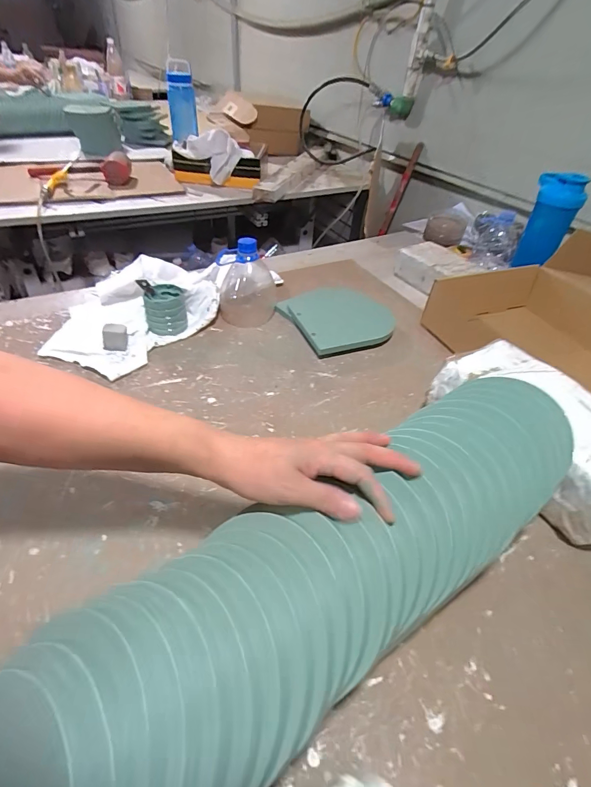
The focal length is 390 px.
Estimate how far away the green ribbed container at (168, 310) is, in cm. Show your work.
Edge pixels: (165, 283), (165, 336)
Actual size ≈ 8.8 cm
Size in the image = 336 - 283 = 53 px
Depth = focal length * actual size / size in the image = 390 * 8.8 / 53 = 64.8 cm
